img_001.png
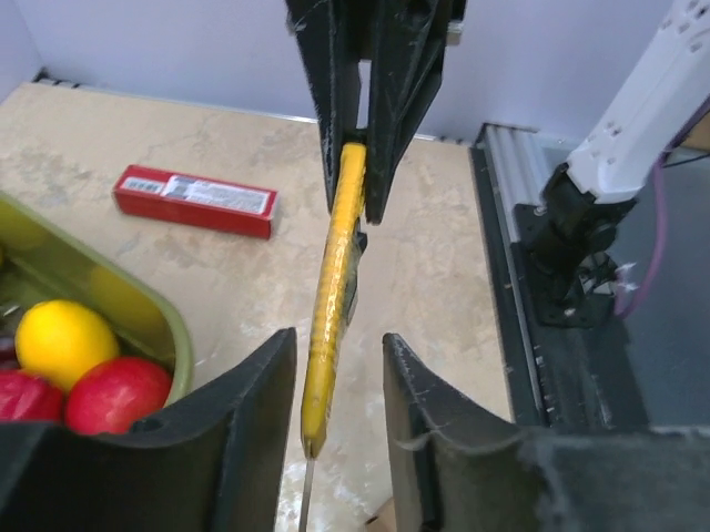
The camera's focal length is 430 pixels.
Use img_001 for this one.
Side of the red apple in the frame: left.
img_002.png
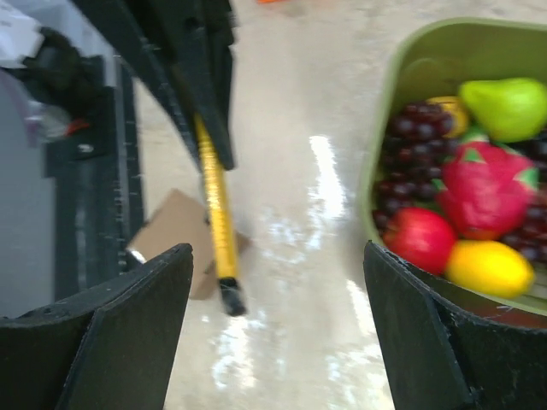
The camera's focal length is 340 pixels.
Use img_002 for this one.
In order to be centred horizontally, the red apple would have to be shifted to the left.
